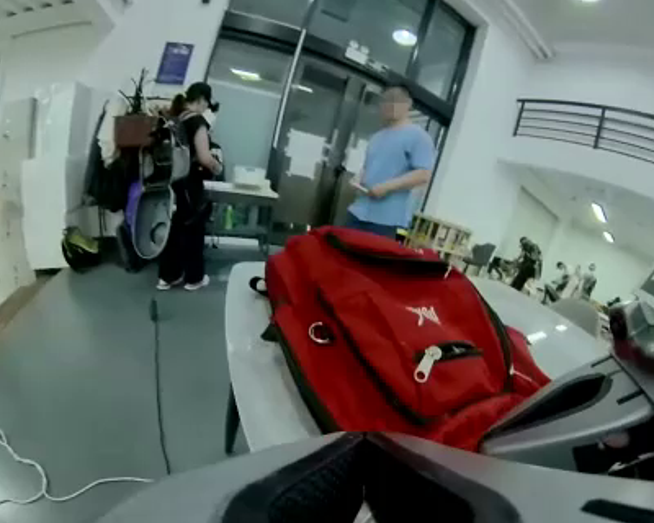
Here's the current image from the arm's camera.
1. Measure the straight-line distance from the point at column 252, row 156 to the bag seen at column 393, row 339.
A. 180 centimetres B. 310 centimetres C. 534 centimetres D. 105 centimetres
B
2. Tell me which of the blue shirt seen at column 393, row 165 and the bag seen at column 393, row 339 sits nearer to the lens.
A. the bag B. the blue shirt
A
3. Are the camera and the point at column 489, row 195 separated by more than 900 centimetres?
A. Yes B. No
B
